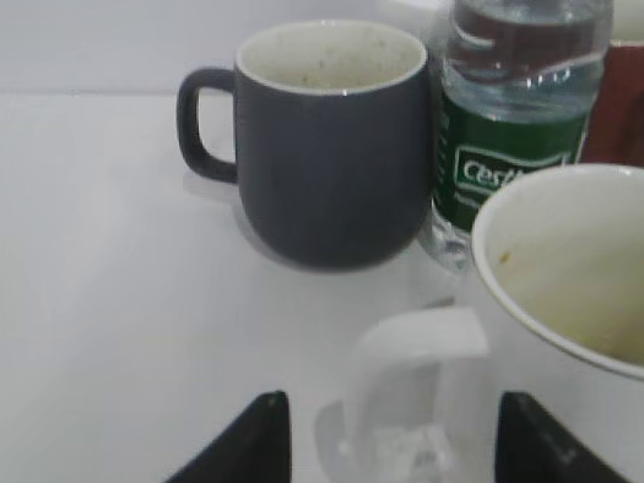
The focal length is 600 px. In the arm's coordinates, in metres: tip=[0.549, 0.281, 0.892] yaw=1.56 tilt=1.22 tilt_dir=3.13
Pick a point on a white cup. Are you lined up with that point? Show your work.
White cup: pixel (615, 299)
Where the gripper would land, going straight down: below the image
Gap right in the image ≈ 0.072 m
Gap up in the image ≈ 0.073 m
Image right, in the arm's axes = (cos(yaw), sin(yaw)) = (cos(1.56), sin(1.56)) = (0.011, 1.000)
Image up, in the arm's axes = (-sin(yaw), cos(yaw)) = (-1.000, 0.011)
Move = gap right × image right + gap up × image up = 0.072 × (0.011, 1.000) + 0.073 × (-1.000, 0.011) = (-0.072, 0.073) m
Target = tip + move = (0.549, 0.281) + (-0.072, 0.073) = (0.477, 0.354) m
Length of the move = √((-0.072)² + 0.073²) = 0.103 m
Lined up (within 0.02 m)? 0.103 ≥ 0.02, so no
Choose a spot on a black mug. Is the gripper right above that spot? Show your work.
Black mug: pixel (331, 172)
Where the gripper would land, going straight down: below the image
Gap right in the image ≈ -0.021 m
Gap up in the image ≈ 0.134 m
Image right, in the arm's axes = (cos(yaw), sin(yaw)) = (cos(1.56), sin(1.56)) = (0.011, 1.000)
Image up, in the arm's axes = (-sin(yaw), cos(yaw)) = (-1.000, 0.011)
Move = gap right × image right + gap up × image up = -0.021 × (0.011, 1.000) + 0.134 × (-1.000, 0.011) = (-0.134, -0.020) m
Target = tip + move = (0.549, 0.281) + (-0.134, -0.020) = (0.415, 0.261) m
Length of the move = √((-0.134)² + (-0.020)²) = 0.135 m
Lined up (within 0.02 m)? 0.135 ≥ 0.02, so no
